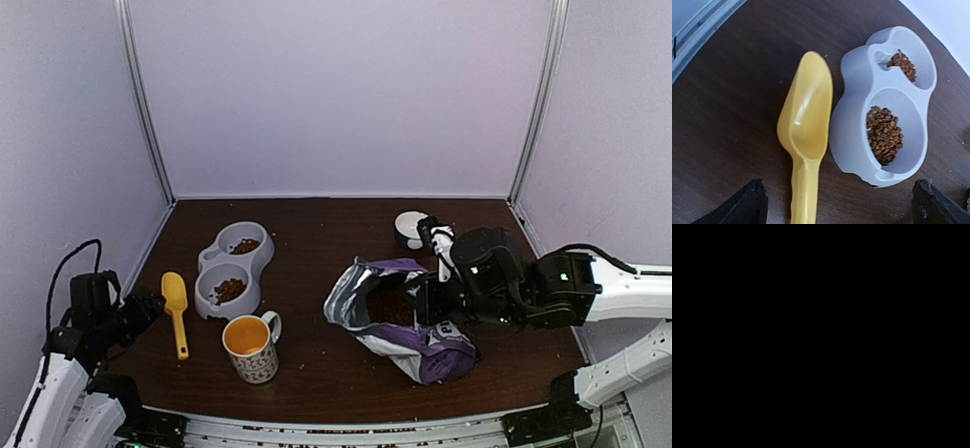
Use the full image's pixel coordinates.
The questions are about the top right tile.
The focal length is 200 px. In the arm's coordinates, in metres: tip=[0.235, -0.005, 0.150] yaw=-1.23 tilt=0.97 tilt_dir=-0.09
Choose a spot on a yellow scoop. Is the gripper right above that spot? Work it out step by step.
Yellow scoop: at (806, 113)
Where the gripper would land: (774, 178)
Error right in the image ≈ 0.018 m
Error up in the image ≈ 0.073 m
Image right, in the arm's axes = (cos(yaw), sin(yaw)) = (cos(-1.23), sin(-1.23)) = (0.334, -0.942)
Image up, in the arm's axes = (-sin(yaw), cos(yaw)) = (0.942, 0.334)
Move = error right · image right + error up · image up = 0.018 · (0.334, -0.942) + 0.073 · (0.942, 0.334) = (0.075, 0.007) m
Goal = tip + move = (0.235, -0.005) + (0.075, 0.007) = (0.310, 0.002) m
Length of the move = √(0.075² + 0.007²) = 0.075 m
Lined up (within 0.02 m)? 0.075 ≥ 0.02, so no
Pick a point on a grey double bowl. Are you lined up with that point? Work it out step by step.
Grey double bowl: at (848, 119)
Where the gripper would land: (774, 178)
Error right in the image ≈ 0.078 m
Error up in the image ≈ 0.077 m
Image right, in the arm's axes = (cos(yaw), sin(yaw)) = (cos(-1.23), sin(-1.23)) = (0.334, -0.942)
Image up, in the arm's axes = (-sin(yaw), cos(yaw)) = (0.942, 0.334)
Move = error right · image right + error up · image up = 0.078 · (0.334, -0.942) + 0.077 · (0.942, 0.334) = (0.099, -0.048) m
Goal = tip + move = (0.235, -0.005) + (0.099, -0.048) = (0.334, -0.053) m
Length of the move = √(0.099² + (-0.048)²) = 0.110 m
Lined up (within 0.02 m)? 0.110 ≥ 0.02, so no
